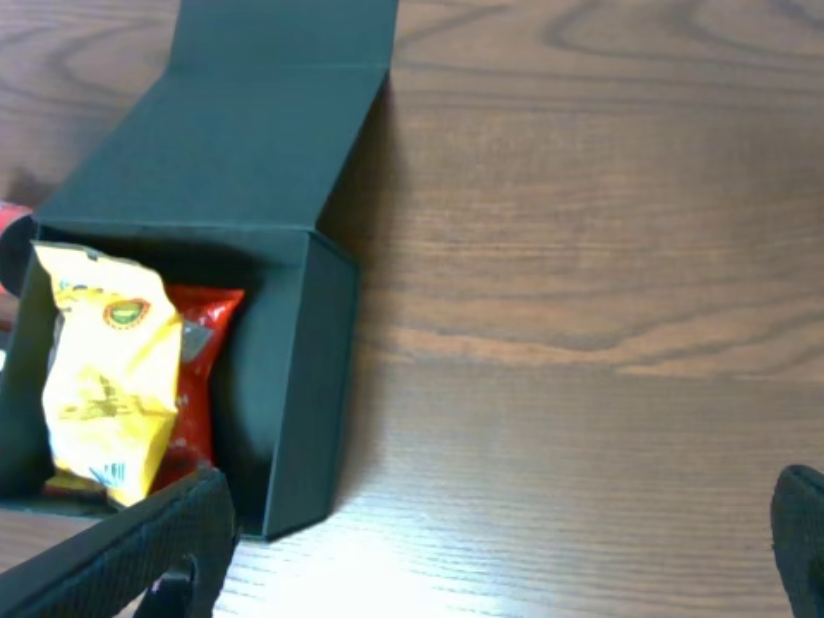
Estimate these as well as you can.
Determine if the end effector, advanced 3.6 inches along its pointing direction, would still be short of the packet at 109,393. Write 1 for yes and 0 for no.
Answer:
1
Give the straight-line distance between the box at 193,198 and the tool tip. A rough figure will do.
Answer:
14 inches
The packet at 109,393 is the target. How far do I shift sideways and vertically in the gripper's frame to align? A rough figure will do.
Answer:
Left: 10 inches, down: 5 inches
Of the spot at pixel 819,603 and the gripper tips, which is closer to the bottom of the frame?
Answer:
The spot at pixel 819,603
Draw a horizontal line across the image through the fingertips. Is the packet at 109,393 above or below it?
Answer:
Above
